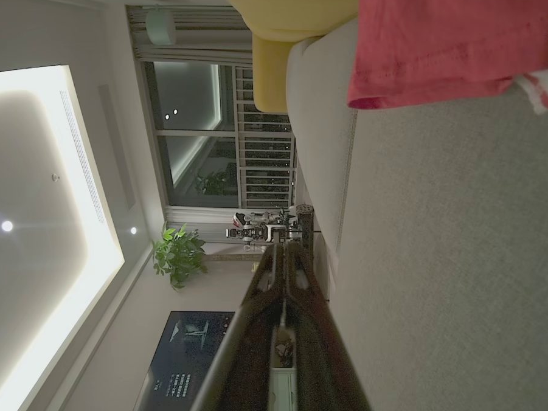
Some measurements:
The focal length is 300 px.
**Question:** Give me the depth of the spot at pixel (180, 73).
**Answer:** 384.6 centimetres

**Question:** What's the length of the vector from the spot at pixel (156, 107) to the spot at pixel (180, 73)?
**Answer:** 55.6 centimetres

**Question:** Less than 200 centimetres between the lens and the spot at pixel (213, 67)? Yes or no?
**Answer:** No

